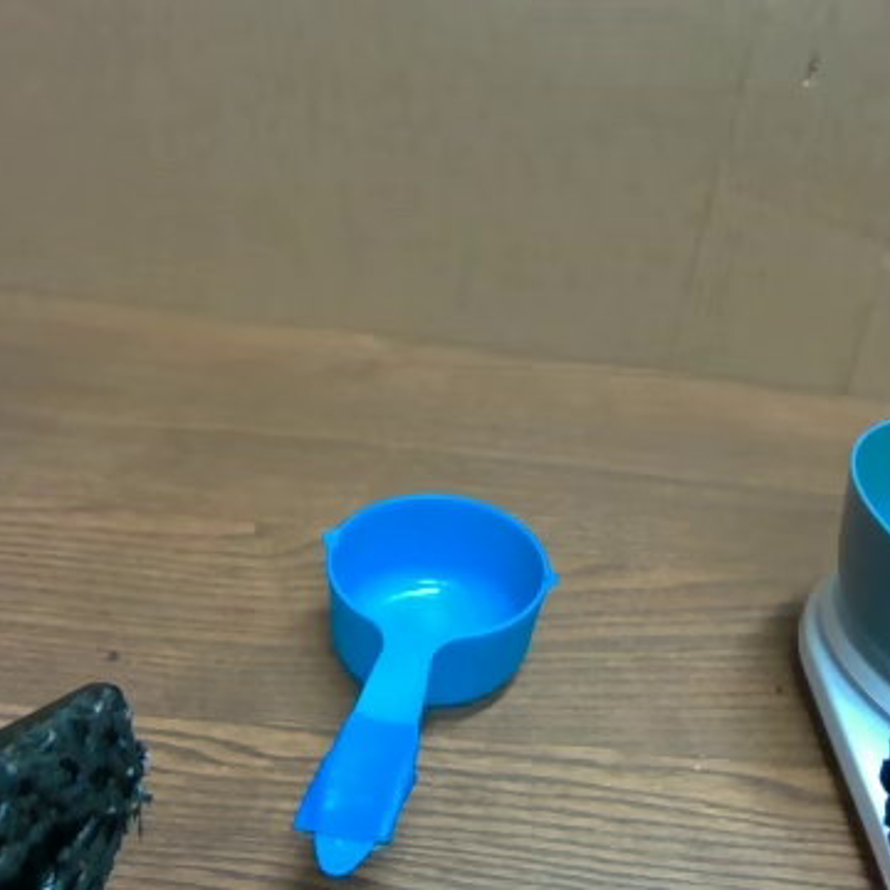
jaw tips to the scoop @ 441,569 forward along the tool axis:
228 mm.
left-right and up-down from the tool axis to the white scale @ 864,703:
Right: 130 mm; down: 156 mm.
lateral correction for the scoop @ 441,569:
Left.
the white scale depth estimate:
314 mm.
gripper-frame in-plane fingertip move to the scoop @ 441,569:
Left: 42 mm; down: 135 mm.
